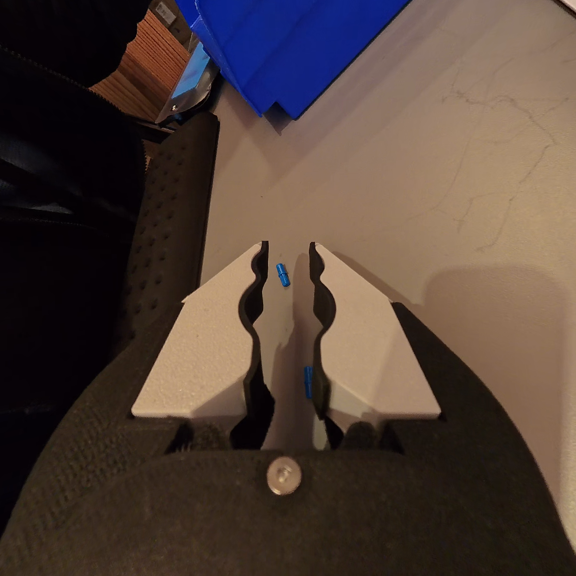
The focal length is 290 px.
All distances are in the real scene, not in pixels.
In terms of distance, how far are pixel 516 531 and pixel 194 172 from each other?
30.1 centimetres

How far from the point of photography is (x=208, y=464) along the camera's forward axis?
52 millimetres

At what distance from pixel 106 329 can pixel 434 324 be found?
268mm

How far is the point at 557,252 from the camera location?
0.375 ft

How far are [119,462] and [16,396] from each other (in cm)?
22.5

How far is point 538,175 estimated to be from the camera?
12.5cm

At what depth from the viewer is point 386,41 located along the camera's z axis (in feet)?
0.66

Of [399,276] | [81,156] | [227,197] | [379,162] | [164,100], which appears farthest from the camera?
[164,100]

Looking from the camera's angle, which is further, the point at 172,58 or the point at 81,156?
the point at 172,58

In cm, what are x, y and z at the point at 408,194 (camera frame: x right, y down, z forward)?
(6.6, -5.2, 15.8)

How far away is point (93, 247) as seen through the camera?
0.28m

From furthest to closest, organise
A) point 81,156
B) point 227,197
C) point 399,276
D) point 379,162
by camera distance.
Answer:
point 81,156 → point 227,197 → point 379,162 → point 399,276

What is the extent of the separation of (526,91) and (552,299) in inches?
4.10

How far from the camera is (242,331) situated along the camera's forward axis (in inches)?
3.30

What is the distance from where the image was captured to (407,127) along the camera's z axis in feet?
0.56

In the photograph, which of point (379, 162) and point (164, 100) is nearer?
point (379, 162)

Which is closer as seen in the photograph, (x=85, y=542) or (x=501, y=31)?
(x=85, y=542)

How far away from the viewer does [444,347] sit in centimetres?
8.0

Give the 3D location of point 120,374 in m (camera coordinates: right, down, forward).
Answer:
(-0.040, 0.020, 0.072)

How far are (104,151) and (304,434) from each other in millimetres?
334

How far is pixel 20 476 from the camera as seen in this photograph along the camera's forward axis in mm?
221

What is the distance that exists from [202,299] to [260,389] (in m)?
0.10

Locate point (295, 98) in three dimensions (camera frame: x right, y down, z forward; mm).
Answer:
(5, -146, 218)
